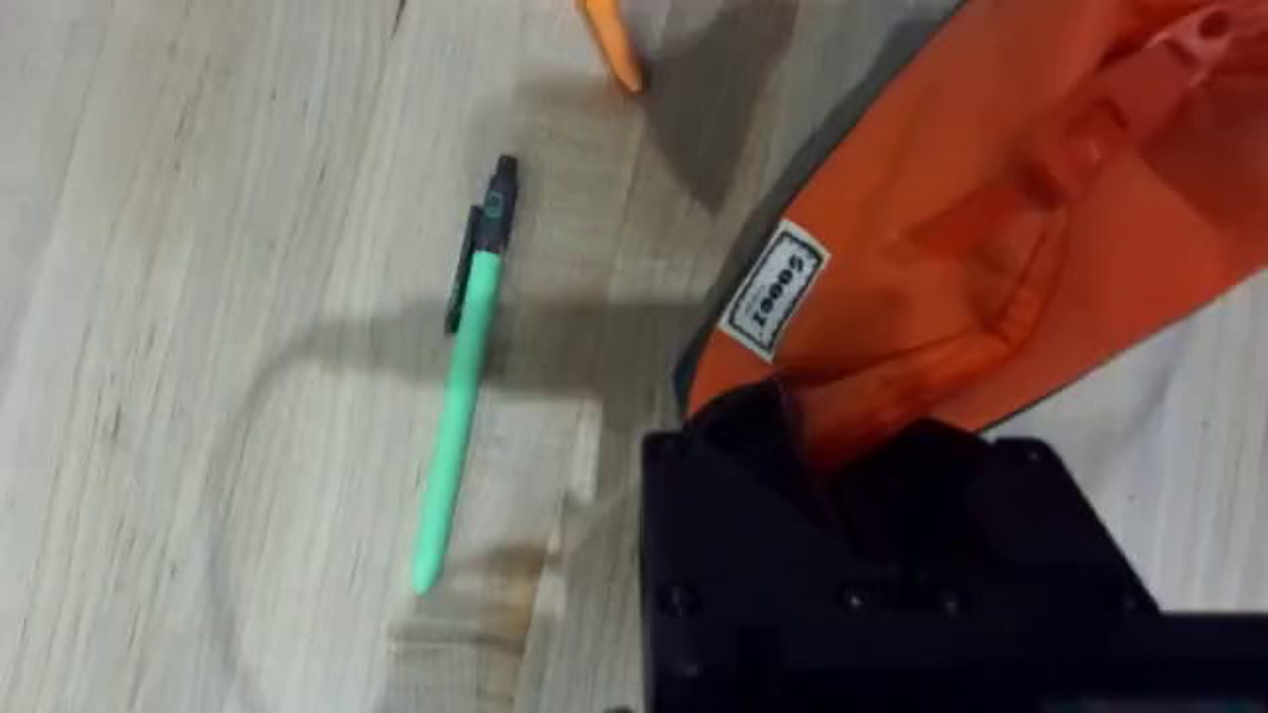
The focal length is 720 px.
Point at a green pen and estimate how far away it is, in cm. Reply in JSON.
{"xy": [472, 300], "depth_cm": 23.8}
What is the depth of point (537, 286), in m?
0.248
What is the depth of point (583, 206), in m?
0.251
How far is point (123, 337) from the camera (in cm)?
23.7
